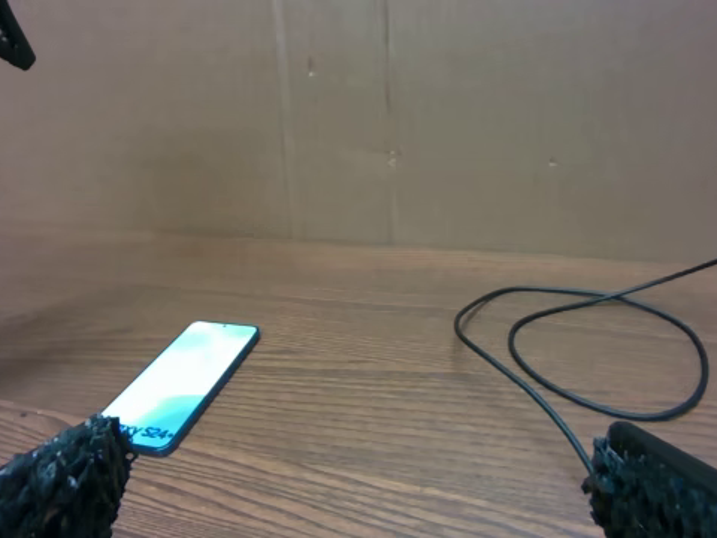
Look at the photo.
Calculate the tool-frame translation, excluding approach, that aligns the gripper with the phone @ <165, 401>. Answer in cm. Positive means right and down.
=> [-16.1, 18.2]
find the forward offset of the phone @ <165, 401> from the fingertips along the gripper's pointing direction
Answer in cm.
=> 22.8
